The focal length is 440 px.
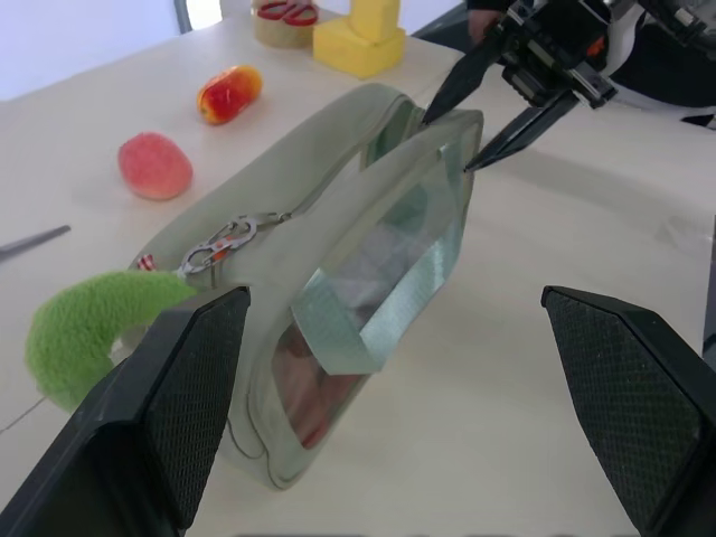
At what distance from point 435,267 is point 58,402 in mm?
217

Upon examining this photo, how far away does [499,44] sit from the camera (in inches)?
10.53

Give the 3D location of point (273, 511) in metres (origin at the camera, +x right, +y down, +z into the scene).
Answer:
(-0.048, 0.139, 0.252)

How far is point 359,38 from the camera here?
636 millimetres

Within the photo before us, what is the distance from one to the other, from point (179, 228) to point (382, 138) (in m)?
0.138

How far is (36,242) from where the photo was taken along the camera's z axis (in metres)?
0.389

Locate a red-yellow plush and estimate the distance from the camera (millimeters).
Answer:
(229, 93), 520 millimeters

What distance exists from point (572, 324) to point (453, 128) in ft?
0.653

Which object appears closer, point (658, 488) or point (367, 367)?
point (658, 488)

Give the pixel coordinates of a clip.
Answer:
(217,243)

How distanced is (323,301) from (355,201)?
5.2cm

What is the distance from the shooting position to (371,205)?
214 millimetres

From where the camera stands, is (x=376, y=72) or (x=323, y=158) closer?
(x=323, y=158)

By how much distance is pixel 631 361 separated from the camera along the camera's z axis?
0.072 metres

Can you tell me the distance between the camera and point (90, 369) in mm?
147

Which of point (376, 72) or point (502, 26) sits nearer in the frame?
point (502, 26)

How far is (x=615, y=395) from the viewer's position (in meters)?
0.075

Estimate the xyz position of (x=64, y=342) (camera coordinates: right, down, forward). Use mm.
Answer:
(-94, 24, 141)

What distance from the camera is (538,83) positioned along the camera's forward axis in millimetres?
267
